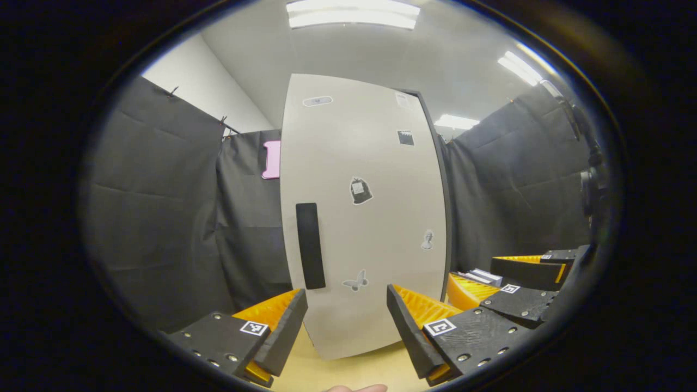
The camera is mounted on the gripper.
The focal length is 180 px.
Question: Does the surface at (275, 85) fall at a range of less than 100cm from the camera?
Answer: No.

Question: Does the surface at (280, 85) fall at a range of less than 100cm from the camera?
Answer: No.

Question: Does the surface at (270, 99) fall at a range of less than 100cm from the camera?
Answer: No.

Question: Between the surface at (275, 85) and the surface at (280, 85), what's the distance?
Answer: From the surface at (275, 85) to the surface at (280, 85) it is 69mm.

